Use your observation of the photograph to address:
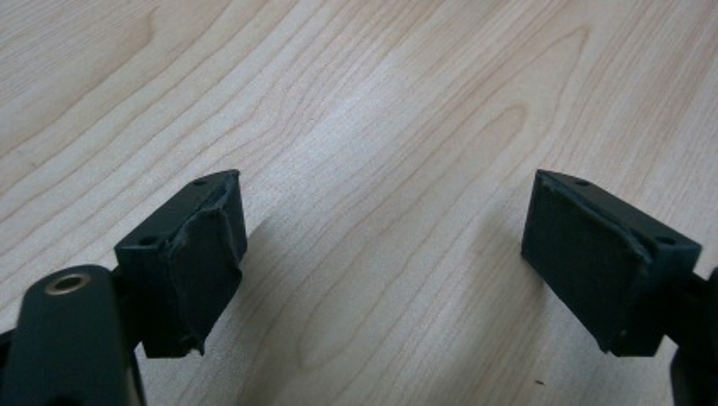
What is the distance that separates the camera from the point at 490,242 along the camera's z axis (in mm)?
102

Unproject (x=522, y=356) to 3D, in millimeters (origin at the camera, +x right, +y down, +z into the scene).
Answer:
(40, 38, 90)

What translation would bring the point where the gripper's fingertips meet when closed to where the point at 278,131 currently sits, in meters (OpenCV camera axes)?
(-0.036, -0.025, 0.006)

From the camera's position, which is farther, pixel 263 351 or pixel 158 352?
pixel 263 351

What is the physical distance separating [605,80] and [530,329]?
0.302 ft

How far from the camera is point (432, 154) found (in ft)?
0.373

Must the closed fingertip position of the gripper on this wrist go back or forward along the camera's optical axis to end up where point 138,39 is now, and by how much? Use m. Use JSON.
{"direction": "forward", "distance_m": 0.022}

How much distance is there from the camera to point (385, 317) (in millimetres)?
94

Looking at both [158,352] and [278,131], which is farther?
[278,131]

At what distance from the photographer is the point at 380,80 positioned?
12.6 cm

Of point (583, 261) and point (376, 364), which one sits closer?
point (583, 261)

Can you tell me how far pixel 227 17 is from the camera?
13.9cm

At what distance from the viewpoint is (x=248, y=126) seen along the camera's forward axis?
4.64 inches

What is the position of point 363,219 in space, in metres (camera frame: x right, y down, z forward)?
(0.001, 0.004, 0.105)

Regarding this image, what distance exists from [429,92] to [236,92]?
65 mm

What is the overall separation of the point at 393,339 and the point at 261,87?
0.297ft

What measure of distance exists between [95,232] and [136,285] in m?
0.058

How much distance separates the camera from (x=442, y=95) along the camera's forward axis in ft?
0.404

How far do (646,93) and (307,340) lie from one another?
13.6 centimetres

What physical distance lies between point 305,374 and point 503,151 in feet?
0.281

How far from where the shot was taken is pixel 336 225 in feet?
0.341

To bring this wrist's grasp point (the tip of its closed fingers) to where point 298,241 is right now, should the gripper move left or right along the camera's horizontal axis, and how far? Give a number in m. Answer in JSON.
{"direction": "left", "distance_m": 0.027}

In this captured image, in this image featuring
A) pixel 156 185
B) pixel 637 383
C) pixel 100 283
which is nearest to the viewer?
pixel 100 283

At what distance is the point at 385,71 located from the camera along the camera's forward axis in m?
0.128

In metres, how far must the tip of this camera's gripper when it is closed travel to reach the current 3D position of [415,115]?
0.033

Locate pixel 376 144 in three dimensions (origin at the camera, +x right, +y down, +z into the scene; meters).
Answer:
(0.006, -0.018, 0.115)

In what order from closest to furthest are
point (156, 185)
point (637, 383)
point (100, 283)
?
point (100, 283), point (637, 383), point (156, 185)
